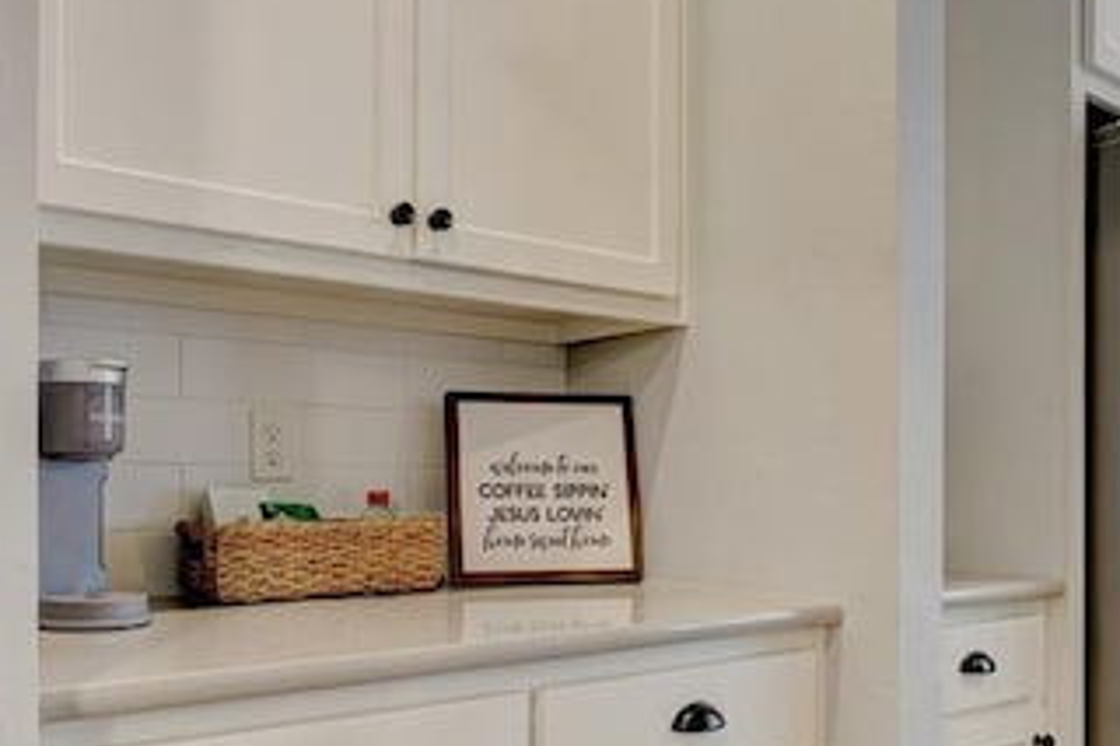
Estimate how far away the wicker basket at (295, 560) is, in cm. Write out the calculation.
Endpoints: (176, 563), (447, 553)
Real size ≈ 40.0 cm
Apparent size = √((447 - 176)² + (563 - 553)²) = 271 px
Focal length ≈ 1070 px
Distance = focal length × real size / apparent size = 1070 × 40.0 / 271 = 157.9 cm
